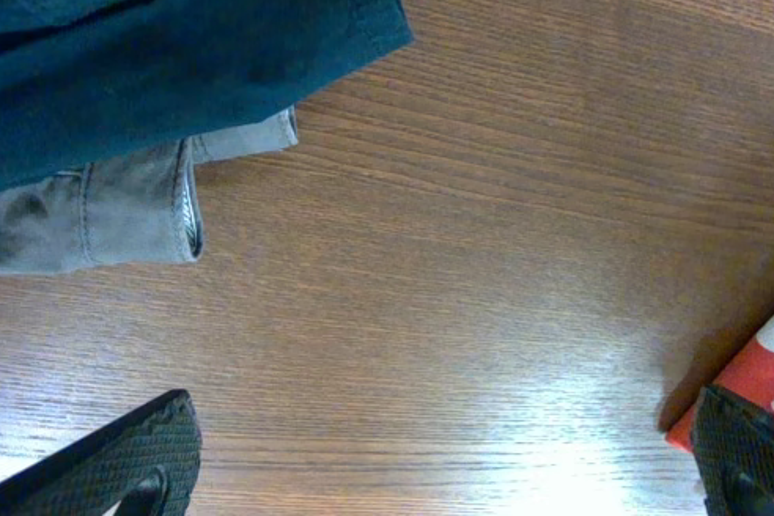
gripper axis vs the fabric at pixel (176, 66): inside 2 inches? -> No.
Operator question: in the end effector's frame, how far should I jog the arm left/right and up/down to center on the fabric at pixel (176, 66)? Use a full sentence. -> Aligning the claw with the fabric at pixel (176, 66) in gripper coordinates takes 8.3 centimeters left and 5.0 centimeters up.
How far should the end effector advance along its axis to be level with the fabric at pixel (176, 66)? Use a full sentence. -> Along the gripper's pointing direction, the fabric at pixel (176, 66) lies ahead of the fingertips by 9.1 centimeters.
